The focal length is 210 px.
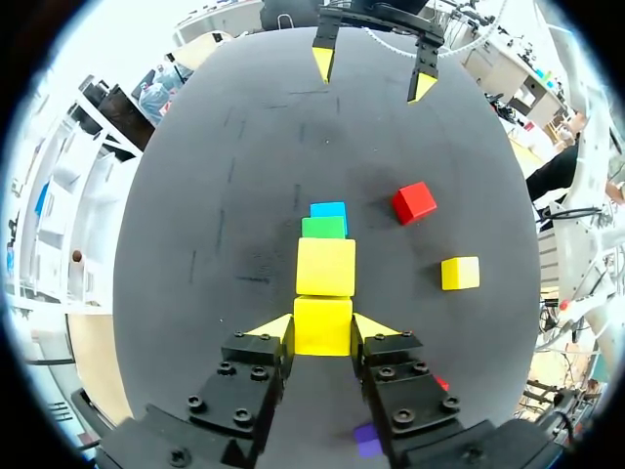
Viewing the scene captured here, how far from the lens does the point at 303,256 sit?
0.11m

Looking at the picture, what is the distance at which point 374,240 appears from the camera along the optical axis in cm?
20.0

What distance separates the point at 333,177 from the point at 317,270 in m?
0.14

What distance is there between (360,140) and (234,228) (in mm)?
180

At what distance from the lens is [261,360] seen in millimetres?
69

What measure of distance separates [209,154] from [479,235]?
0.36 metres

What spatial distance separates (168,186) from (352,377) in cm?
32.9

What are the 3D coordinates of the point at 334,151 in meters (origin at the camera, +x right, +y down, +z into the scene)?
(0.015, -0.102, 0.225)

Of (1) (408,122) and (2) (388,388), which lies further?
(1) (408,122)

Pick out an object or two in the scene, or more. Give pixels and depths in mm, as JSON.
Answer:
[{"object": "yellow cube", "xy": [322, 325], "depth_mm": 94}]

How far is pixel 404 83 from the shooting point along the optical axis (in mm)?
260

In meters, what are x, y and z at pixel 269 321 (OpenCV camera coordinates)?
(-0.051, 0.081, 0.184)

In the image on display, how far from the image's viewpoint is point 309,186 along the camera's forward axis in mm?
215

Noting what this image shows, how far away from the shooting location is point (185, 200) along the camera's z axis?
8.53 inches

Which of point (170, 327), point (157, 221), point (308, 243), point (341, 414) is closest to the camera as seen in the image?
point (308, 243)

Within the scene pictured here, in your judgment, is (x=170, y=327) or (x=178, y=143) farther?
(x=178, y=143)

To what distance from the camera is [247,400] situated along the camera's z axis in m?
0.05

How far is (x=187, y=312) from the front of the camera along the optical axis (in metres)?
0.19
